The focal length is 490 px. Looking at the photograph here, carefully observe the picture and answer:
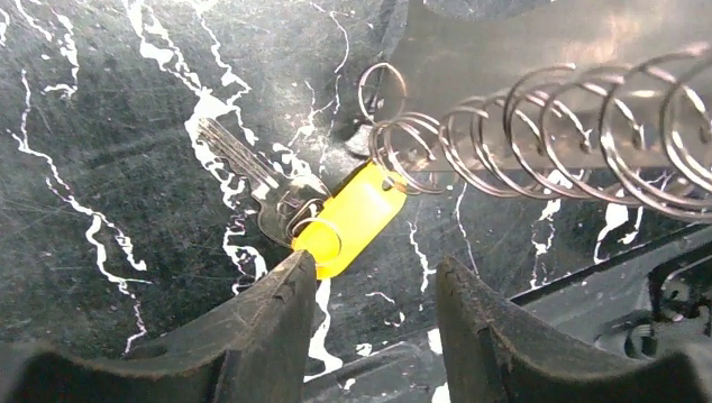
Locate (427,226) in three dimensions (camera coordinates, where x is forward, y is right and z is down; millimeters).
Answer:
(187, 28, 10)

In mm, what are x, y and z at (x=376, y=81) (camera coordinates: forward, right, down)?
(162, 7, -40)

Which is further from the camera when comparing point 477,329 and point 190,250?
point 190,250

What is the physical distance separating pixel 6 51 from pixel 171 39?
39 mm

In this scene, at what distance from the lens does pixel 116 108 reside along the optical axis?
0.450ft

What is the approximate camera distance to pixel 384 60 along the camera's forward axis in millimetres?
160

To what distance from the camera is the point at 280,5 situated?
0.144m

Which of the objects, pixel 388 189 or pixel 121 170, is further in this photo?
pixel 388 189

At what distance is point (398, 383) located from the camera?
8.32 inches

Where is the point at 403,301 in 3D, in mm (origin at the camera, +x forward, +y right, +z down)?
(195, 20, 40)

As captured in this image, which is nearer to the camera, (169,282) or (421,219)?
(169,282)

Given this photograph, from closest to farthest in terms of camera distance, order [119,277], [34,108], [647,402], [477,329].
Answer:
[647,402]
[477,329]
[34,108]
[119,277]

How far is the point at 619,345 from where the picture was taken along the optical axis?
263 millimetres

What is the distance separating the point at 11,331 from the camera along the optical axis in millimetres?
145

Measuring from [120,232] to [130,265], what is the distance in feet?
0.036

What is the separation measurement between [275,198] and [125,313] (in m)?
0.059

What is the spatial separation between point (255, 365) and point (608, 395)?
5.6cm

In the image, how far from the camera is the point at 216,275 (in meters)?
0.163

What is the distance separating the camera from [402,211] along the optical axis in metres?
0.181

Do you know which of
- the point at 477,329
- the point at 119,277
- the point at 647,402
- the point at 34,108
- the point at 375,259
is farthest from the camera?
the point at 375,259

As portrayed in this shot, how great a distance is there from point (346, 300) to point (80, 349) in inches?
3.47

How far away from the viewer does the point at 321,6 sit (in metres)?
0.148

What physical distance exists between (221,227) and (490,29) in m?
0.113
